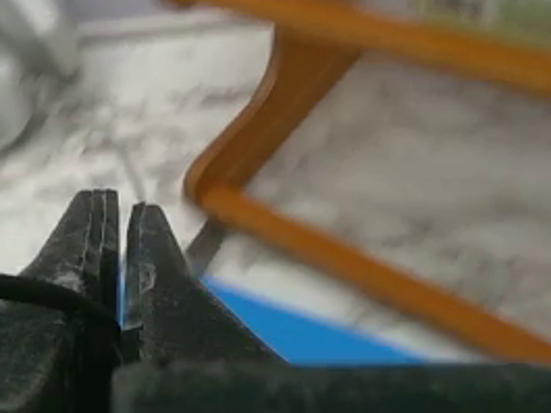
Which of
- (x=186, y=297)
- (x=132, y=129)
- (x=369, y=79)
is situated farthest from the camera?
(x=132, y=129)

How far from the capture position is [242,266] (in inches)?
19.57

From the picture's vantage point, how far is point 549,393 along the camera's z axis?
0.035 metres

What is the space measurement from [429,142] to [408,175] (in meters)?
0.028

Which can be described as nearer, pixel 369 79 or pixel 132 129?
pixel 369 79

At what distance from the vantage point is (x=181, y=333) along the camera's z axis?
3.45 inches

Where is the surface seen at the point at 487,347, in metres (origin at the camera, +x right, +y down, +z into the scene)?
(0.096, 0.064, 0.401)

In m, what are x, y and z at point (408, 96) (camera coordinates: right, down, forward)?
(0.086, -0.074, 0.551)

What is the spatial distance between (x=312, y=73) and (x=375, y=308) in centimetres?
17.4

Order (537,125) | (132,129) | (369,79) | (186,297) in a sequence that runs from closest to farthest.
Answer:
(186,297) < (537,125) < (369,79) < (132,129)

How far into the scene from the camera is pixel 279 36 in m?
0.515

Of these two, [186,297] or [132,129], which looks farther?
[132,129]

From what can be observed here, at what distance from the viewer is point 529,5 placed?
12.23 inches

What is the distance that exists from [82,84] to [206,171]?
0.695 feet

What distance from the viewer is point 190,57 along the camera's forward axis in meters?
0.646

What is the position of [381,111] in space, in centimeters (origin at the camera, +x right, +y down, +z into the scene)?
(6.9, -6.4, 54.9)

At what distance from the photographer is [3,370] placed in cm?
7.5

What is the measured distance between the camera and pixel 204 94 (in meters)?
0.612

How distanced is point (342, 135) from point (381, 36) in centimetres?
19.6

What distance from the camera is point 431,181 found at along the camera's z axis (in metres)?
0.501

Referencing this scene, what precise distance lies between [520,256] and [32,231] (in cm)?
31.9

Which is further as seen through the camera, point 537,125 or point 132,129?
point 132,129

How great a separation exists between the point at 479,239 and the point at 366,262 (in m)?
0.066
